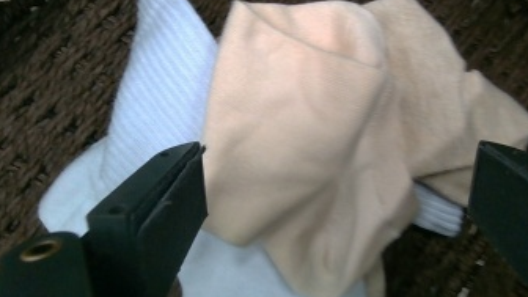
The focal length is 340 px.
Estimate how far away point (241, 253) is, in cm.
14.2
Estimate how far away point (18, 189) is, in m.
0.150
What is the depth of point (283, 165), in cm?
12.1
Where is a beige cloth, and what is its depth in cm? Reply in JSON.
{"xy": [352, 110], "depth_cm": 12.3}
